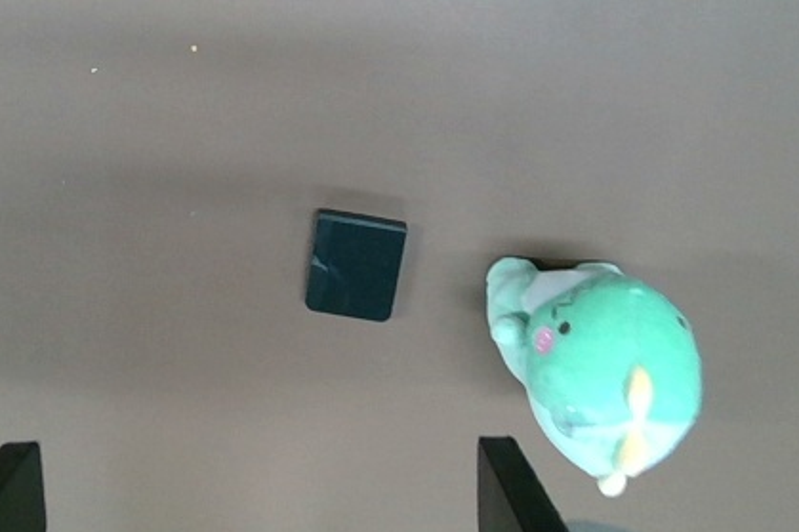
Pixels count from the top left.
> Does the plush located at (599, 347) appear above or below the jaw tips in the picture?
In the picture, the plush located at (599, 347) is above the jaw tips.
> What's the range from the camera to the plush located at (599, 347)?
Its depth is about 16.7 in.
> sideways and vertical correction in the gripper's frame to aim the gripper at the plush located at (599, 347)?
Move 7.1 in to the right and 2.5 in down.
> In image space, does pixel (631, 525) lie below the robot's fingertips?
Yes.
